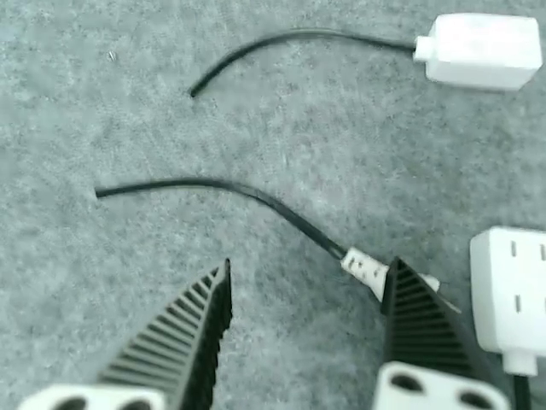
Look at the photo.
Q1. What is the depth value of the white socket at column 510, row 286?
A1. ~13.6 centimeters

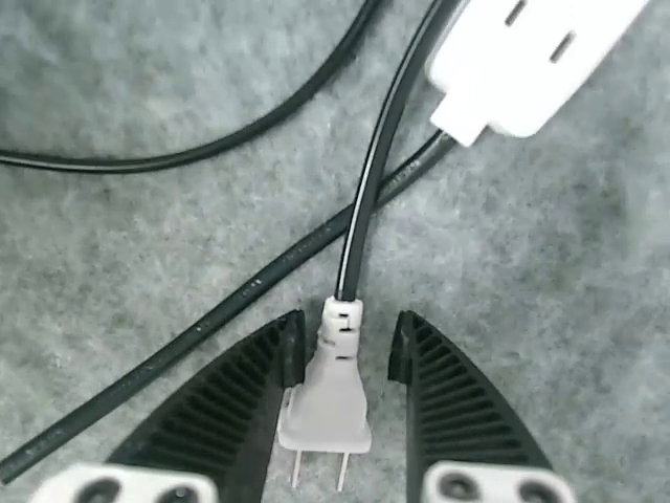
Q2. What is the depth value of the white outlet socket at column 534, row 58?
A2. ~10.4 centimeters

